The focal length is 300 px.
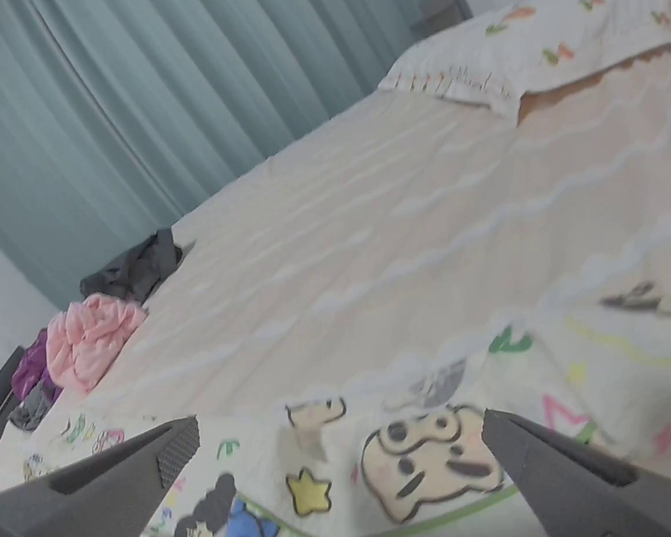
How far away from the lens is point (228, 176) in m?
1.48

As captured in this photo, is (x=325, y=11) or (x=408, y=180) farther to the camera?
(x=325, y=11)

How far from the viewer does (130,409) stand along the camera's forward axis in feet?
0.87

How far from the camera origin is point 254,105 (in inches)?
51.35

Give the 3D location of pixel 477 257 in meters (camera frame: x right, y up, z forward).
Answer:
(0.089, 0.007, 0.178)

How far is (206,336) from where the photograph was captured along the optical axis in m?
0.30

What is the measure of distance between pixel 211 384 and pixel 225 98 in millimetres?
1448

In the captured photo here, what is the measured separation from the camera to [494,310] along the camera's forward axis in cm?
14.5

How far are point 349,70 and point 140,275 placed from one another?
125.2 centimetres

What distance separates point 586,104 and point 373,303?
0.31 metres

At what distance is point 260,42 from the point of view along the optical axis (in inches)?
45.37

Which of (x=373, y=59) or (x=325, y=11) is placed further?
(x=373, y=59)

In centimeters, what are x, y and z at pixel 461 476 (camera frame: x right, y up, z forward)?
(4.6, -7.6, 9.2)

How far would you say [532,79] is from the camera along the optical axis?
26.0 cm

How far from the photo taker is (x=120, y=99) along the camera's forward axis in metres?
1.22

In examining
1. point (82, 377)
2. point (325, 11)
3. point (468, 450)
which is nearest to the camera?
point (468, 450)

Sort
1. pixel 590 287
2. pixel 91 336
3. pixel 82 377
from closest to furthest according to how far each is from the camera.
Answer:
pixel 590 287 → pixel 82 377 → pixel 91 336

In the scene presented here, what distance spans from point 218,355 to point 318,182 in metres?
0.33

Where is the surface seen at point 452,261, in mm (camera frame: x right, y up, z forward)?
(76, 5, 188)

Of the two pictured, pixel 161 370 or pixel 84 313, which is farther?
pixel 84 313

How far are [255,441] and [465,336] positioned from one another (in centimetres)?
12.8

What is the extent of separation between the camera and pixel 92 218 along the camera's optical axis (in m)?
1.54

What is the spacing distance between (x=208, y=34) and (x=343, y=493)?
1645mm
